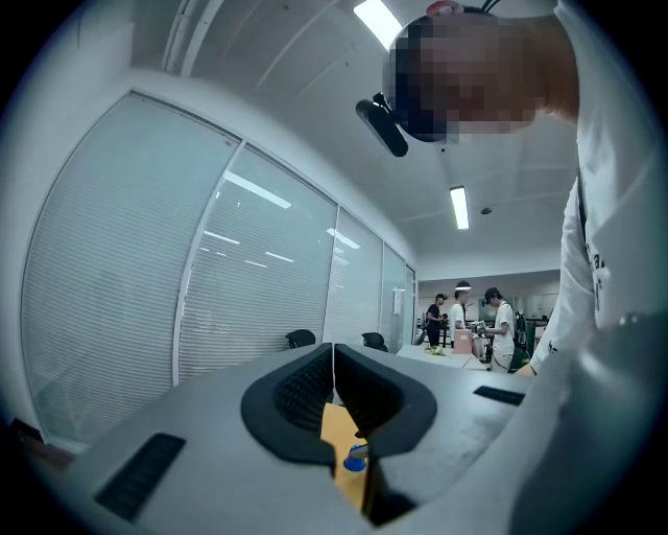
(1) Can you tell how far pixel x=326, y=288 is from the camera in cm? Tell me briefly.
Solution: Around 148 centimeters.
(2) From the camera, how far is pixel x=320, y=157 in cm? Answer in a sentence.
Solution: Pixel x=320, y=157 sits about 161 centimeters away.
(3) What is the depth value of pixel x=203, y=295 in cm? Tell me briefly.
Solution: About 76 centimeters from the camera.
